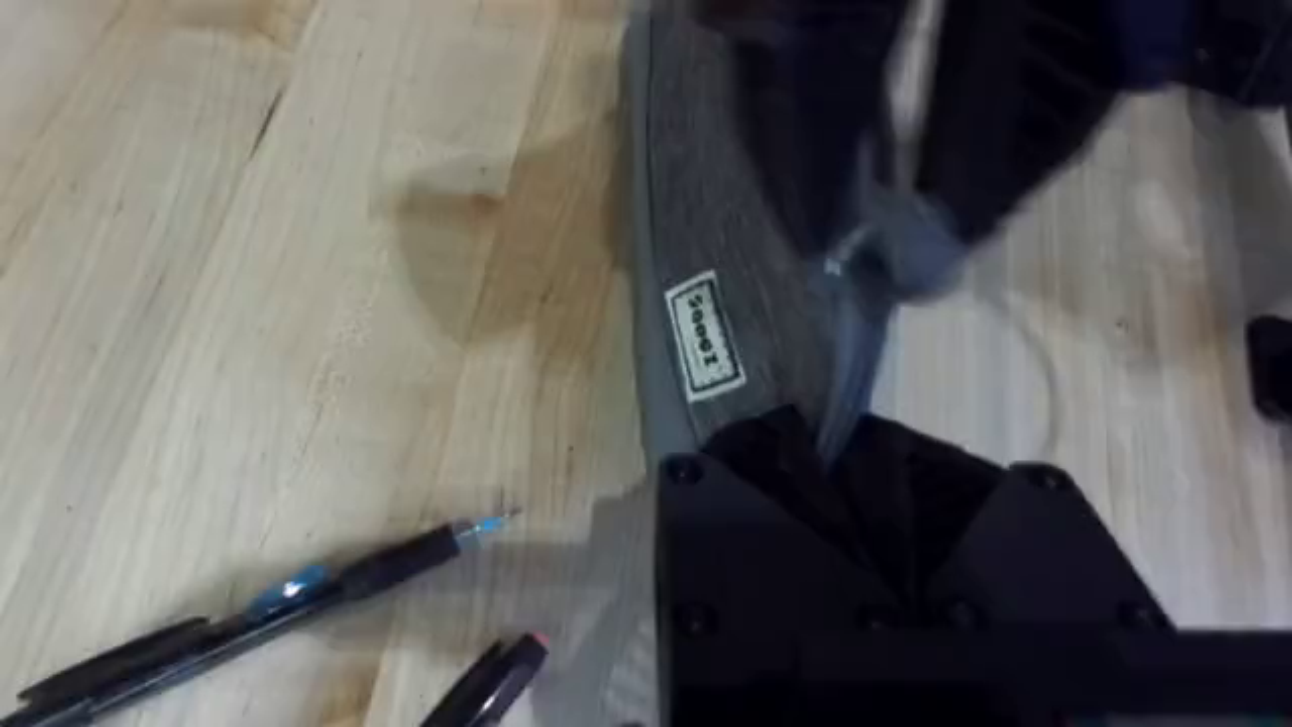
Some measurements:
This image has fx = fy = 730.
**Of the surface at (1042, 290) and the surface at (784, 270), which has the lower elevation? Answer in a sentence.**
It's the surface at (1042, 290).

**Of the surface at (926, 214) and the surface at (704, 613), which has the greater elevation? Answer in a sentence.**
It's the surface at (704, 613).

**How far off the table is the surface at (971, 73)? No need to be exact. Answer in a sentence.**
It's 5 inches up.

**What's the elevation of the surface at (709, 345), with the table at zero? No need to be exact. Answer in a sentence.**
It's 3 inches up.

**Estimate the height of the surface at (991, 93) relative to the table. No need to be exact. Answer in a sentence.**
Its height is 5 inches.

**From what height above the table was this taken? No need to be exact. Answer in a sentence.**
It's 10 inches up.

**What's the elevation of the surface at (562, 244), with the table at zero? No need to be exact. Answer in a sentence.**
It's 0 inches up.

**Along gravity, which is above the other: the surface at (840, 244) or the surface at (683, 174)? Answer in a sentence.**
It's the surface at (840, 244).

